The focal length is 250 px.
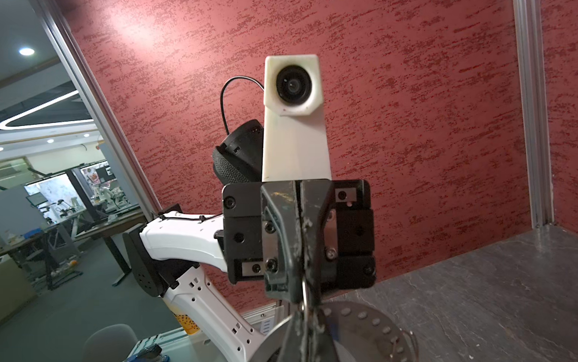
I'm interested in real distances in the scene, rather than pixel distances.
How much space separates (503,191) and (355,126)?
46.4 centimetres

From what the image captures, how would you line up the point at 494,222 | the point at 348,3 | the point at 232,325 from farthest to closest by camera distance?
the point at 494,222, the point at 348,3, the point at 232,325

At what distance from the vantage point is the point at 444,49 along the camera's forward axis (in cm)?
59.0

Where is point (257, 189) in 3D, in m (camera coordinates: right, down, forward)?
(-0.020, 0.005, 0.164)

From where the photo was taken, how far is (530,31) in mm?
550

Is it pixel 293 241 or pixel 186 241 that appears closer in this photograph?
pixel 293 241

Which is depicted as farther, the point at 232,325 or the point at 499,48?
the point at 499,48

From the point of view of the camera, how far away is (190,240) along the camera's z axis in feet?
1.151

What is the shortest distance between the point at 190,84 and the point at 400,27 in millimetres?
519

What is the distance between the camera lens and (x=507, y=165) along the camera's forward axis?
0.658 m

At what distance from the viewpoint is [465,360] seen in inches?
17.50

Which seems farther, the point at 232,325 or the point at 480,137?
the point at 480,137

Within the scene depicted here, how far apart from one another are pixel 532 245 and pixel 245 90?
814 millimetres

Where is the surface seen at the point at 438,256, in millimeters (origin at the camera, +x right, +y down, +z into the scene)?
(451, 213, 733)

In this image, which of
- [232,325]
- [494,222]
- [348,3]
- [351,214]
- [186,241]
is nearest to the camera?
[351,214]

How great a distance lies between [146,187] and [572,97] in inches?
40.89

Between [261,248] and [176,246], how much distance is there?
24.5cm

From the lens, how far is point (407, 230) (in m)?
0.714

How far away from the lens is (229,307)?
0.458 m

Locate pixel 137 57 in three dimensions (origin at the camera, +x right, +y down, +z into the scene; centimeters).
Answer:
(-35.9, -27.3, 62.3)

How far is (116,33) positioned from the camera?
2.004 feet

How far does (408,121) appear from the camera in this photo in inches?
25.03

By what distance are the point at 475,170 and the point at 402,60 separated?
1.142ft
